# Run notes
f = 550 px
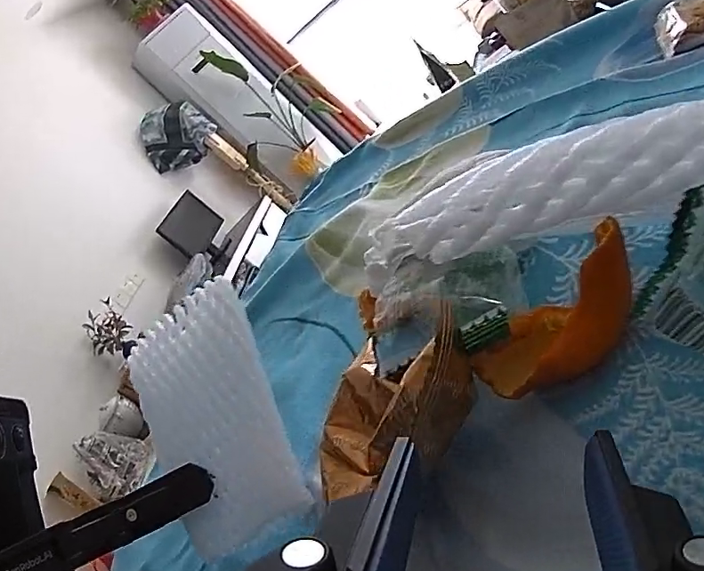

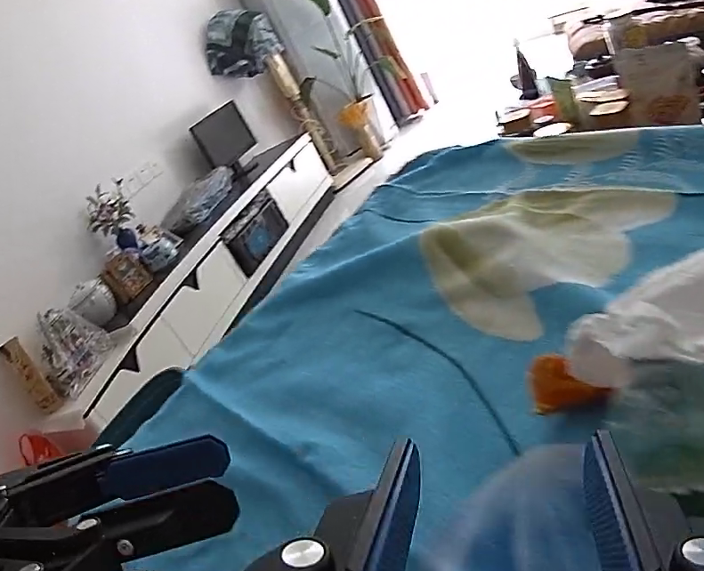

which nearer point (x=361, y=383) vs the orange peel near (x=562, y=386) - The orange peel near (x=562, y=386).
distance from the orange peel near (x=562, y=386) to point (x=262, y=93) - 347 cm.
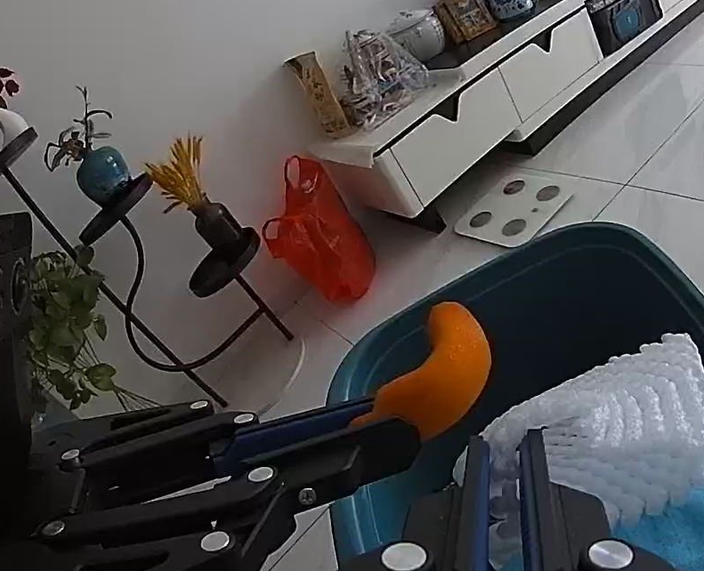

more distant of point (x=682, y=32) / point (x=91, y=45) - Point (x=682, y=32).
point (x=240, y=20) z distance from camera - 156 cm.
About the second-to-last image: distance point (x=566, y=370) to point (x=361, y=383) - 12 cm.
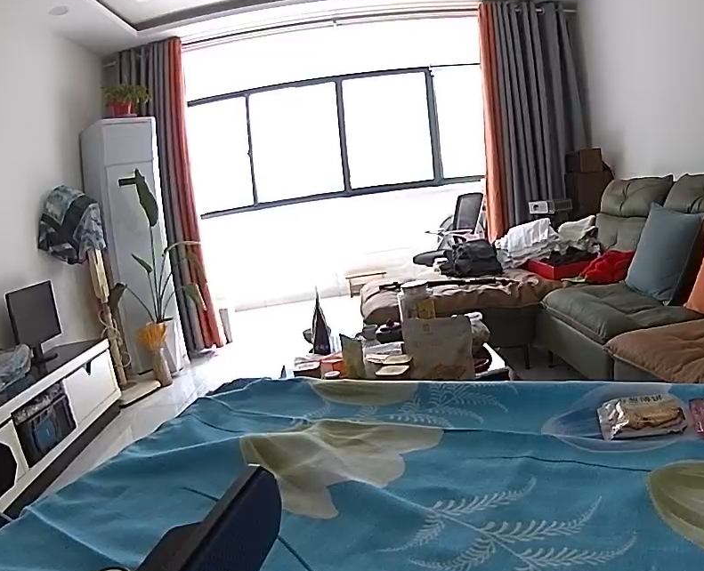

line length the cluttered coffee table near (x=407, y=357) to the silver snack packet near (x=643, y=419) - 92 cm.
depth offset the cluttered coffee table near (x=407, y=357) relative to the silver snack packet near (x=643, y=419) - 92 cm.
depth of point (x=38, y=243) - 288 cm.
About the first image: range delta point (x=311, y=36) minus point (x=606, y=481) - 462 cm.
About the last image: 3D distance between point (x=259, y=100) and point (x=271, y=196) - 85 cm.
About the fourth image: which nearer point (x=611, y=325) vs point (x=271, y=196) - Point (x=611, y=325).
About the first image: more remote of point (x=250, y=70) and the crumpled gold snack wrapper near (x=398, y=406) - Point (x=250, y=70).
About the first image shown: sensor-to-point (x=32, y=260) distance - 223 cm.
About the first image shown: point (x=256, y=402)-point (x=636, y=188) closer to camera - Point (x=636, y=188).
